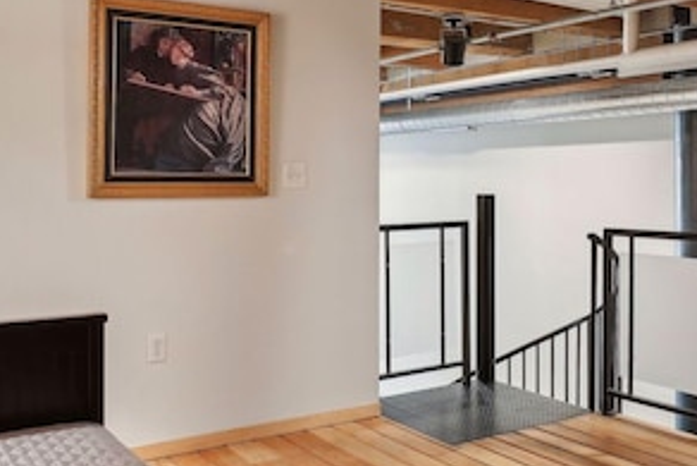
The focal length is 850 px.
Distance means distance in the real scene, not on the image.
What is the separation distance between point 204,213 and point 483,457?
61.2 inches

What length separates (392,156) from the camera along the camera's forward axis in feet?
31.8

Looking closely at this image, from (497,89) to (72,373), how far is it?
17.7 feet

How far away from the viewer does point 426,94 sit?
7688 mm

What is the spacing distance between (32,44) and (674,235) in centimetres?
272

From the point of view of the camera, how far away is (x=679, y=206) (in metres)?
5.43

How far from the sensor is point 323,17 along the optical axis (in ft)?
13.0

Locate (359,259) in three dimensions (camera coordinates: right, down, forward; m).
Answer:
(0.06, 0.12, 4.10)

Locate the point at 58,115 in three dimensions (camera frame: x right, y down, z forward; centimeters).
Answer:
(-112, -46, 342)

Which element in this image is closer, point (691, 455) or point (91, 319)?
point (91, 319)

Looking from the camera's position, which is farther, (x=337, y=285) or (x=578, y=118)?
(x=578, y=118)

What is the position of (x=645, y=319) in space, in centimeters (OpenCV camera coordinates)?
(134, 39, 375)

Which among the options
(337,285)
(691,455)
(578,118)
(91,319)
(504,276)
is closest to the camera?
(91,319)

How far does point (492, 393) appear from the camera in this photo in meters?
4.53

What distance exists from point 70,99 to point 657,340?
8.74 ft

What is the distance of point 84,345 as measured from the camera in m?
2.70

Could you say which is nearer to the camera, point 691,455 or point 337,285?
point 691,455

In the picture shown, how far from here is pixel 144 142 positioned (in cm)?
355

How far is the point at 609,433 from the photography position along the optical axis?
12.2 feet

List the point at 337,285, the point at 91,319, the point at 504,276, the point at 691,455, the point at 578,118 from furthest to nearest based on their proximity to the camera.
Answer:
the point at 504,276 > the point at 578,118 > the point at 337,285 > the point at 691,455 > the point at 91,319

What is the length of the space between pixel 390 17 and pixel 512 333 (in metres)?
3.09

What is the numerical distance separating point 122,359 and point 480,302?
2155 millimetres

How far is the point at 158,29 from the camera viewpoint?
11.6 ft
